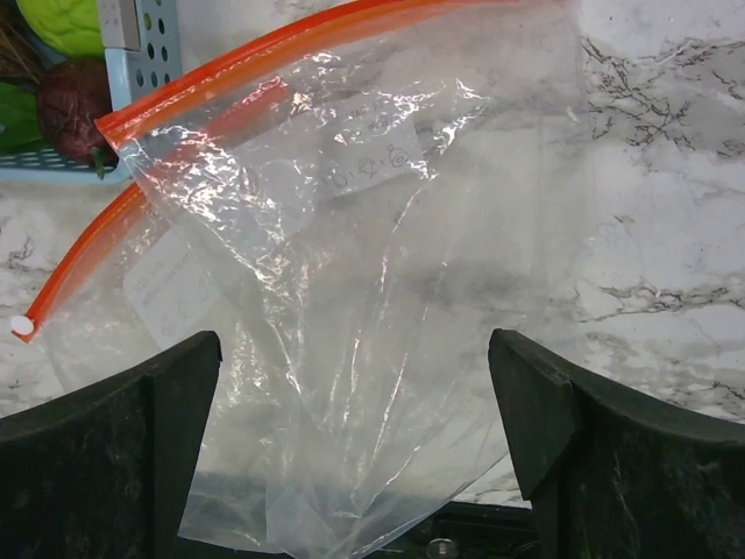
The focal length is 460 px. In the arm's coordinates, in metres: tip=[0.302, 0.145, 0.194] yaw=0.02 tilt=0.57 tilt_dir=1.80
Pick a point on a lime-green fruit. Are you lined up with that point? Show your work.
Lime-green fruit: at (65, 23)
Where the gripper would land: (395, 226)
Error right in the image ≈ -0.166 m
Error up in the image ≈ 0.117 m
Image right, in the arm's axes = (cos(yaw), sin(yaw)) = (cos(0.02), sin(0.02)) = (1.000, 0.020)
Image up, in the arm's axes = (-sin(yaw), cos(yaw)) = (-0.020, 1.000)
Move = error right × image right + error up × image up = -0.166 × (1.000, 0.020) + 0.117 × (-0.020, 1.000) = (-0.168, 0.114) m
Target = tip + move = (0.302, 0.145) + (-0.168, 0.114) = (0.134, 0.259) m
Length of the move = √((-0.168)² + 0.114²) = 0.203 m
Lined up (within 0.02 m)? 0.203 ≥ 0.02, so no
